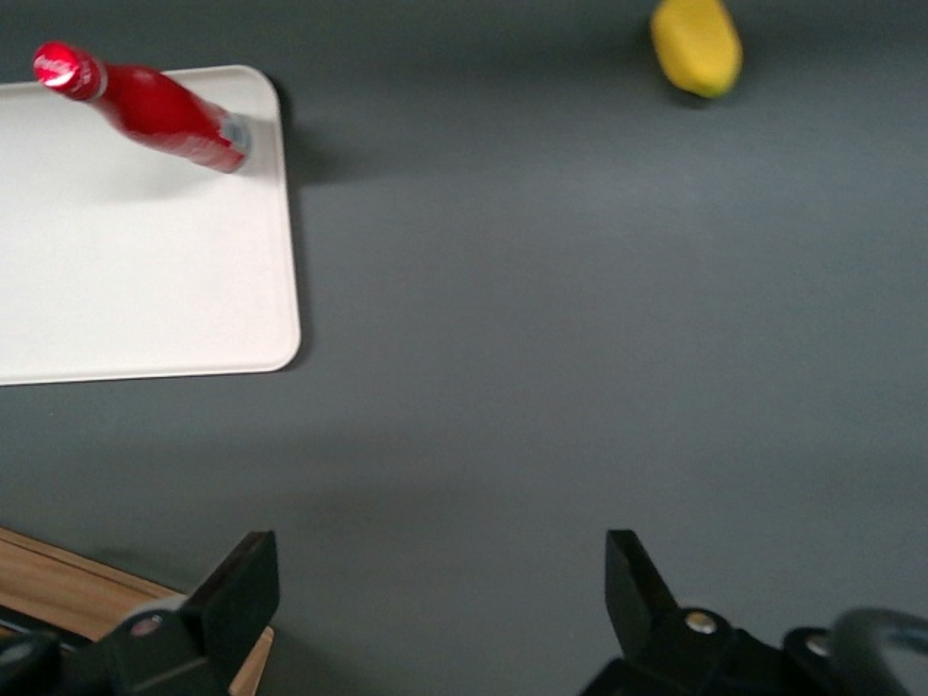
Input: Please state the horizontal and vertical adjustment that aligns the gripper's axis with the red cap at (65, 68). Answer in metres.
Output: Left 0.218m, then up 0.189m.
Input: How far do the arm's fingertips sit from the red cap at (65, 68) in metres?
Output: Approx. 0.341m.
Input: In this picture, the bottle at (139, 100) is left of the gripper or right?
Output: Left.
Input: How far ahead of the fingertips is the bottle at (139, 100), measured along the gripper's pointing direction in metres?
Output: Approx. 0.226m.
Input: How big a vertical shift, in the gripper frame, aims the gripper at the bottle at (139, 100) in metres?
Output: Up 0.186m.
